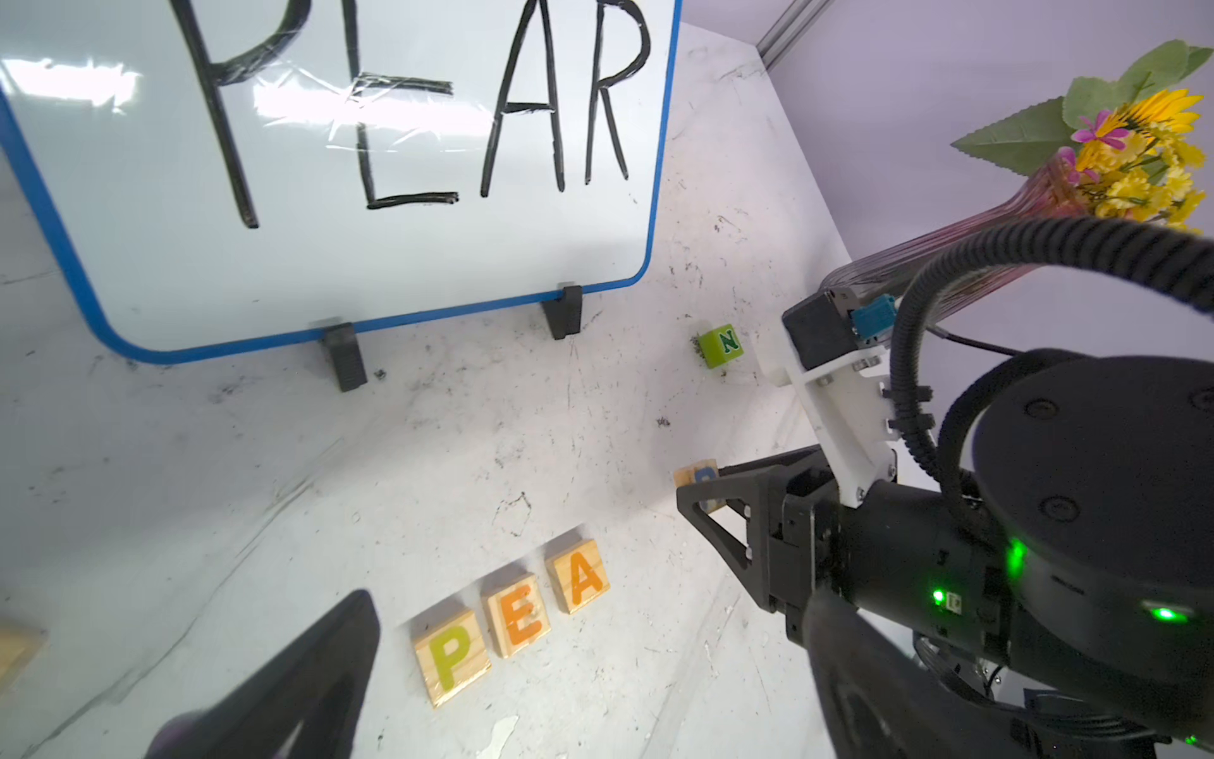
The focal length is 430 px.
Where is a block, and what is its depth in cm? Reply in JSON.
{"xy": [453, 657], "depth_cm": 20.9}
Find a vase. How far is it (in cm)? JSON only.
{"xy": [882, 272], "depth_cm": 45.4}
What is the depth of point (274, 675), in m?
0.069
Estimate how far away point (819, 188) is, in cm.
65.4
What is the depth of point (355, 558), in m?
0.213
